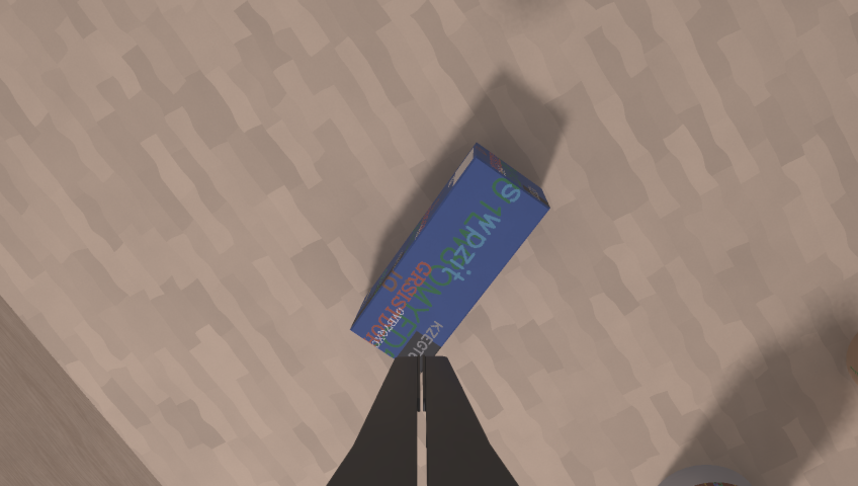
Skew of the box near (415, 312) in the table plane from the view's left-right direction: 55°
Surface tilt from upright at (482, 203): 90°
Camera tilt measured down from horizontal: 73°
